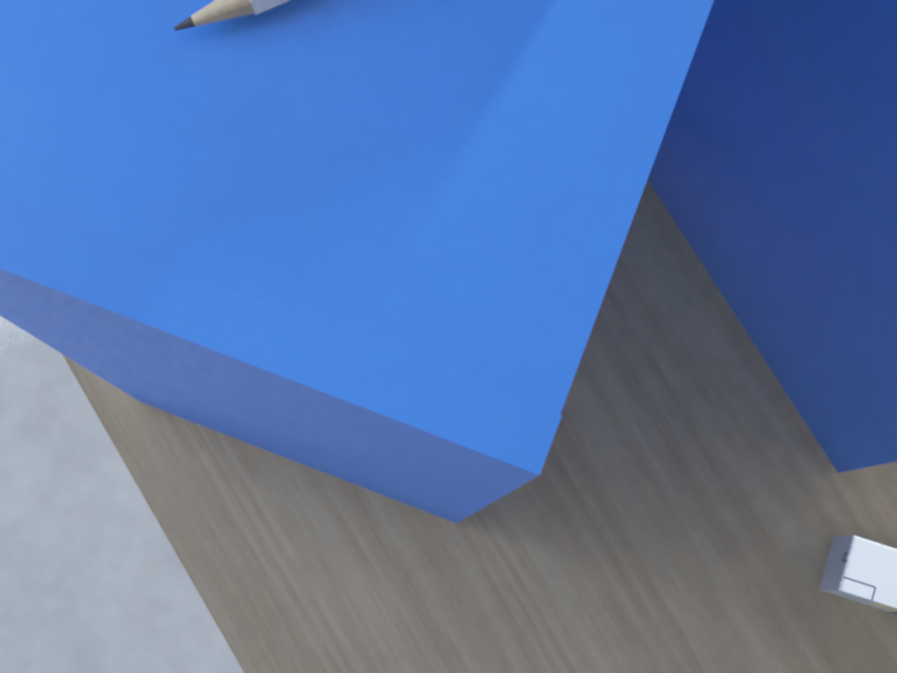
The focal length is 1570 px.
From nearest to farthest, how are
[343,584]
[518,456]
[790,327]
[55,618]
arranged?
1. [518,456]
2. [790,327]
3. [343,584]
4. [55,618]

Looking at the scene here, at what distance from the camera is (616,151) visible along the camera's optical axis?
0.449 metres

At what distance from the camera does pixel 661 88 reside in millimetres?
452

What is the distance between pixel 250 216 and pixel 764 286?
57.5cm

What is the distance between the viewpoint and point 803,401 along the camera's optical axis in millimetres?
1021

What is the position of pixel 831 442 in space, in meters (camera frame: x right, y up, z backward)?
(0.248, -0.069, -1.016)

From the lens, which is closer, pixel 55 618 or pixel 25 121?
pixel 25 121

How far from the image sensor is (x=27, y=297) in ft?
1.662

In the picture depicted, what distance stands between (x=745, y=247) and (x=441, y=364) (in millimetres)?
549

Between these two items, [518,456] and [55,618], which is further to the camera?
[55,618]

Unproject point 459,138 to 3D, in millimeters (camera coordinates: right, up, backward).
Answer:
(3, 57, -448)

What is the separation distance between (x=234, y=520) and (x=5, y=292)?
0.523m

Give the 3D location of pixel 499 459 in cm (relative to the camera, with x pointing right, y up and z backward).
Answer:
(1.4, -3.4, -43.5)

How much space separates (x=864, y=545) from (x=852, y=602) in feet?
0.194

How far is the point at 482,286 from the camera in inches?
17.42

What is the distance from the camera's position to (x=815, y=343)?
0.934 metres

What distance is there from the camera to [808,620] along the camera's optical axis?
1.029 m

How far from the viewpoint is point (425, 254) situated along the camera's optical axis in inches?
17.45

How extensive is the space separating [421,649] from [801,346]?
12.26 inches

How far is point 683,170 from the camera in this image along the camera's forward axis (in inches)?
38.54

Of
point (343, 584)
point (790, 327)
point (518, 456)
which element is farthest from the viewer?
point (343, 584)

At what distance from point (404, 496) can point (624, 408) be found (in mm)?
194

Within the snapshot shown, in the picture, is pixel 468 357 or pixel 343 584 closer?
pixel 468 357
